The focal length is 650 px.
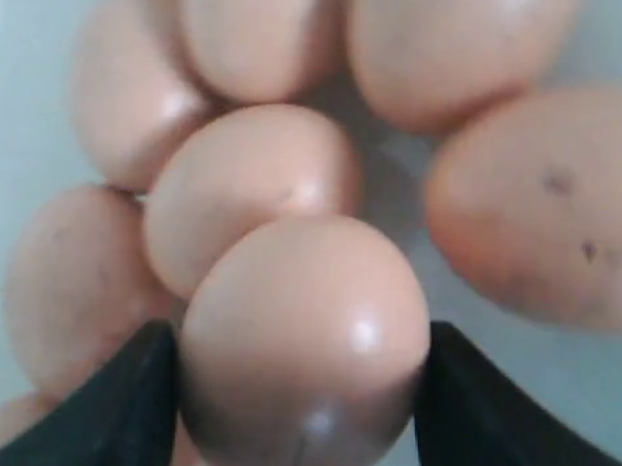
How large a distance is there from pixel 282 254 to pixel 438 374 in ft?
0.102

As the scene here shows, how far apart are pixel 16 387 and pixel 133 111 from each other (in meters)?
0.118

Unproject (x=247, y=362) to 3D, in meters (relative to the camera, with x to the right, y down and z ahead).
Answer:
(-0.010, 0.019, 0.099)

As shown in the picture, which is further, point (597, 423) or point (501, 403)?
point (597, 423)

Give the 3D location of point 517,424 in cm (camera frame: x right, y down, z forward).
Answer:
(2.6, 2.4, 8.5)

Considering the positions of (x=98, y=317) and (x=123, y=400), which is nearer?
(x=123, y=400)

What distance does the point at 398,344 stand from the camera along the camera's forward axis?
102 millimetres

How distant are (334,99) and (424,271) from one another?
0.185ft

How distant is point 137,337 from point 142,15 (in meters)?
0.094

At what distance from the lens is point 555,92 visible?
12.5 cm

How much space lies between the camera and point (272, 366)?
0.098 meters

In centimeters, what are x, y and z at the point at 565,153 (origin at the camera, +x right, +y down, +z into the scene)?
(4.4, -1.4, 11.4)

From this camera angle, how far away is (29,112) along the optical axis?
0.242 metres

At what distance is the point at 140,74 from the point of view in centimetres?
16.1

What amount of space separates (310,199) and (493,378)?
54mm

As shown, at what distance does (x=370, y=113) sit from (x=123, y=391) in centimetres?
11.4

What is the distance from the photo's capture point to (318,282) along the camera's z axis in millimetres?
101

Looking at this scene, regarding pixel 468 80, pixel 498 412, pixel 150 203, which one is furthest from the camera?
pixel 150 203

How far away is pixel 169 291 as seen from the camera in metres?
0.162

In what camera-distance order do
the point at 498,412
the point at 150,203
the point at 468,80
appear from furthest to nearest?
1. the point at 150,203
2. the point at 468,80
3. the point at 498,412

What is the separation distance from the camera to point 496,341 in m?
0.162

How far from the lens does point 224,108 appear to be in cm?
16.7

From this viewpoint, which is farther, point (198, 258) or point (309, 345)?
point (198, 258)
